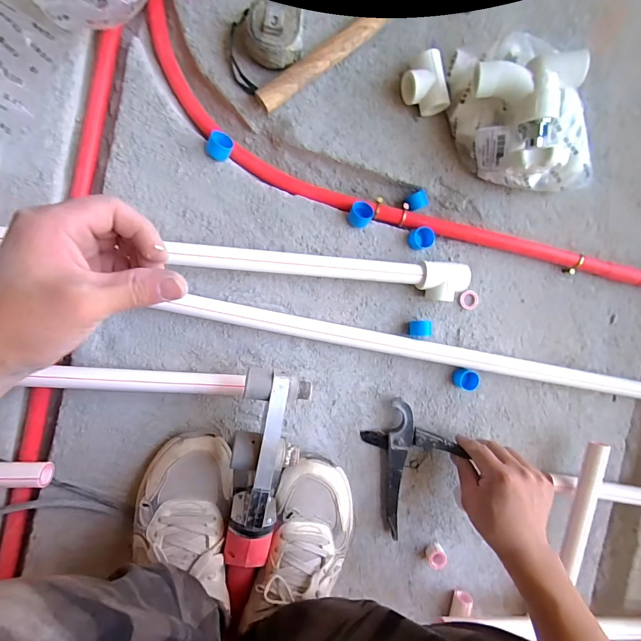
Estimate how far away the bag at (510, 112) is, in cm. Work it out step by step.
Edges: (519, 32), (519, 189)
Physical size ≈ 18.8 cm
Size in the image = 189 - 32 = 157 px
Focal length ≈ 360 px
Distance = focal length × physical size / size in the image = 360 × 18.8 / 157 = 43.1 cm
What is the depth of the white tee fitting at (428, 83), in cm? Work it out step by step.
Edges: (425, 50), (425, 117)
Physical size ≈ 8.3 cm
Size in the image = 117 - 50 = 67 px
Distance = focal length × physical size / size in the image = 360 × 8.3 / 67 = 44.6 cm
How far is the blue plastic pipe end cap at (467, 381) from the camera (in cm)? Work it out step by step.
Edges: (451, 380), (480, 380)
Physical size ≈ 4.0 cm
Size in the image = 480 - 451 = 29 px
Distance = focal length × physical size / size in the image = 360 × 4.0 / 29 = 49.7 cm
